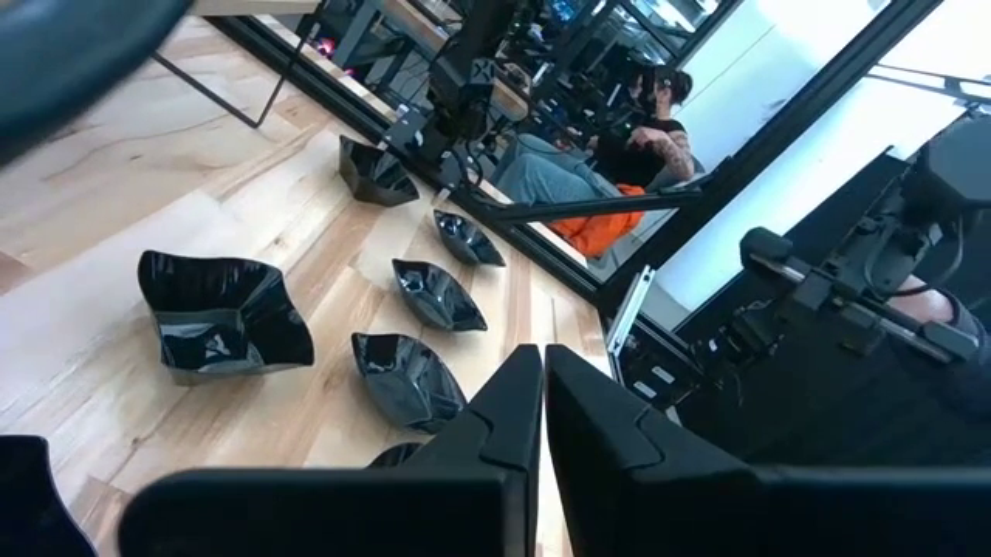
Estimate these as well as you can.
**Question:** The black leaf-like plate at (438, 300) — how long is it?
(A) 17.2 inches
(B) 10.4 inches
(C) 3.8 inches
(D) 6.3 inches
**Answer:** C

